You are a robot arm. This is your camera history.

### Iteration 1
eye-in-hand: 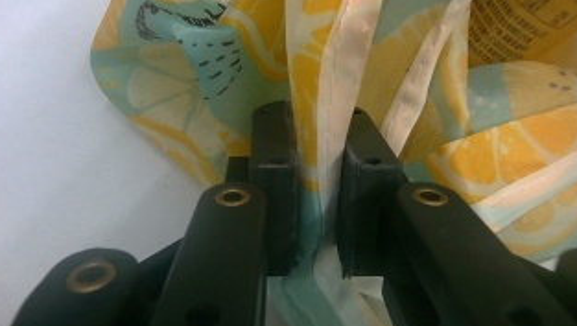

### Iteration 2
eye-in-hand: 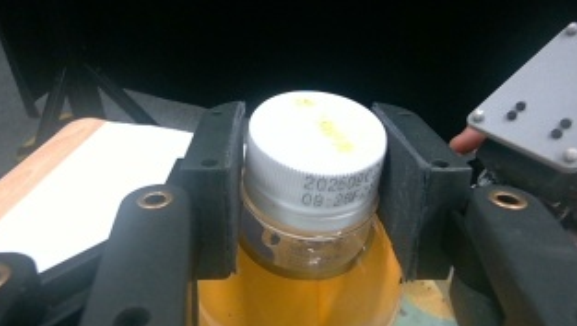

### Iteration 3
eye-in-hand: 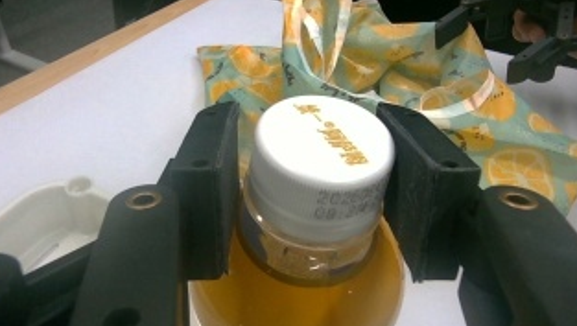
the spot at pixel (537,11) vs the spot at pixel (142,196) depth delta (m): 0.28
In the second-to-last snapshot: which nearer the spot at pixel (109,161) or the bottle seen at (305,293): bottle seen at (305,293)
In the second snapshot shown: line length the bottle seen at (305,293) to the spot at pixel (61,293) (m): 0.05
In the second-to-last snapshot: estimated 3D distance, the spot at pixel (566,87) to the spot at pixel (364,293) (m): 0.16
